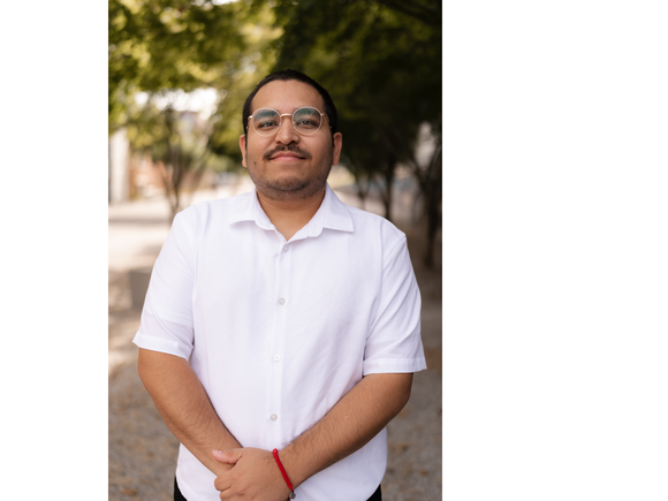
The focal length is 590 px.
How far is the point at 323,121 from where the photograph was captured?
79.8 inches

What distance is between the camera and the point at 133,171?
18095 millimetres

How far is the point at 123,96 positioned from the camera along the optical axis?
606 cm

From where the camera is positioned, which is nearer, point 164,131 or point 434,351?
point 434,351

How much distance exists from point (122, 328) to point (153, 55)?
15.3 feet

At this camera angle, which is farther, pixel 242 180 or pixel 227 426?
pixel 242 180

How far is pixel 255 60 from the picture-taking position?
7.99m

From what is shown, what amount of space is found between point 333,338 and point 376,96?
8.38 meters

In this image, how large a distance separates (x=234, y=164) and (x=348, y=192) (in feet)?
13.6

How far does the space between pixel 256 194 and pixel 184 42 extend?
367 centimetres

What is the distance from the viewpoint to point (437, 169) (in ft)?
29.5

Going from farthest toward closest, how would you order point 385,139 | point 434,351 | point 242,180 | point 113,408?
point 242,180 > point 385,139 > point 434,351 > point 113,408

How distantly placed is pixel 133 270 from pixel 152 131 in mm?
2877

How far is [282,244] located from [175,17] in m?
3.64

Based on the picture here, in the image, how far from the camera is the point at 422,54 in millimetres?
6722

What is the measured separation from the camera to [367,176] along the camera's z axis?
1684cm

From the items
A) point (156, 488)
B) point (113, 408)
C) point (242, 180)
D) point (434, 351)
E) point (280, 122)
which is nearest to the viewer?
point (280, 122)

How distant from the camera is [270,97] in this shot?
201 cm

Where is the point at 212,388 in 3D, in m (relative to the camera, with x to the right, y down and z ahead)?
(-0.44, 0.50, 2.08)

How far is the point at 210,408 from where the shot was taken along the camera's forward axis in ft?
6.67

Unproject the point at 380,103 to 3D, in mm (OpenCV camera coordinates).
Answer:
(811, -2579, 10383)

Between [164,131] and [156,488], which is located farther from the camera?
[164,131]

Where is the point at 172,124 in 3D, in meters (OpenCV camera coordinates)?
(-2.59, -2.02, 9.22)
